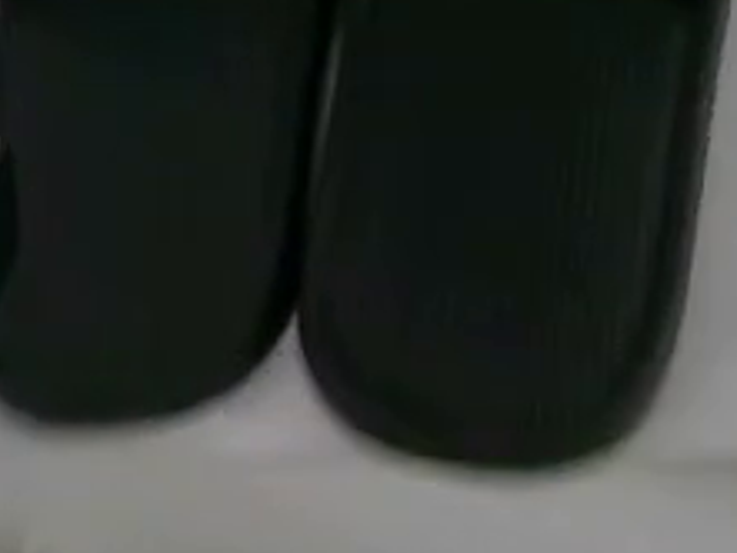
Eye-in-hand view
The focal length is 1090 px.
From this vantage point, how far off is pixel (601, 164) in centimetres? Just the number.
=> 23.8
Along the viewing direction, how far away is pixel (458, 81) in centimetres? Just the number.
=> 24.8
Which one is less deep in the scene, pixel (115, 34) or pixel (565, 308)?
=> pixel (565, 308)
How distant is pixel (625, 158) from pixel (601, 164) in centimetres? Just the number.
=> 0.5
